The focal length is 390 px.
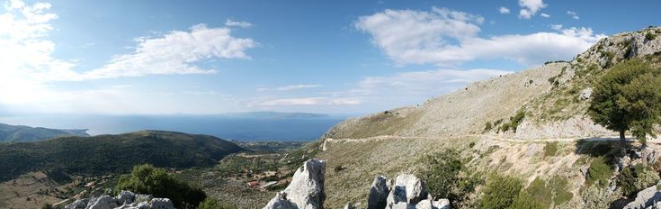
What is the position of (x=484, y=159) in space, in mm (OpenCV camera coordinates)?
(25502, 9148, 63320)

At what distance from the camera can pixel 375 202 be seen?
33689mm

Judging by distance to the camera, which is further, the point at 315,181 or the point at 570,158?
the point at 570,158

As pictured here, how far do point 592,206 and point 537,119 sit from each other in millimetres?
34251

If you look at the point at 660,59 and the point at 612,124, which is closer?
the point at 612,124

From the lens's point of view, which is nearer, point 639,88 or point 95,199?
point 639,88

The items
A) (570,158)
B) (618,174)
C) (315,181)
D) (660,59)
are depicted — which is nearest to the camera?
(315,181)

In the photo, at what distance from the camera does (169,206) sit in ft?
153

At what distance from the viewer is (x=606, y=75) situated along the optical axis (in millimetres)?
39646

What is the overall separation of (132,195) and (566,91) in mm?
75674

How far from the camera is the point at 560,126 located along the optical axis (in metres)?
57.8

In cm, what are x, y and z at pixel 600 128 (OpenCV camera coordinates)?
(3798, 335, 5339)

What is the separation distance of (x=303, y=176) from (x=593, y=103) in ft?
104

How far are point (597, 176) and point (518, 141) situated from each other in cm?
2423

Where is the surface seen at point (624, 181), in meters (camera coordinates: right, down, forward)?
(26.92, 7.03, 34.63)

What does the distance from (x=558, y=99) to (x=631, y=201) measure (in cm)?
4242

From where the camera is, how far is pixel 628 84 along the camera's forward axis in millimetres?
37220

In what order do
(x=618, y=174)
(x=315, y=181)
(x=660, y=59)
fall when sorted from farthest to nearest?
(x=660, y=59)
(x=618, y=174)
(x=315, y=181)

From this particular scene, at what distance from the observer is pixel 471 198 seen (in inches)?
2001

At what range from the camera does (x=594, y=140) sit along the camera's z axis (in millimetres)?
45612

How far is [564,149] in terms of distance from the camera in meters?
47.9

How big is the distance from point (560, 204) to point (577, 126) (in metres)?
21.9

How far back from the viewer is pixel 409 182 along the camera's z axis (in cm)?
3396
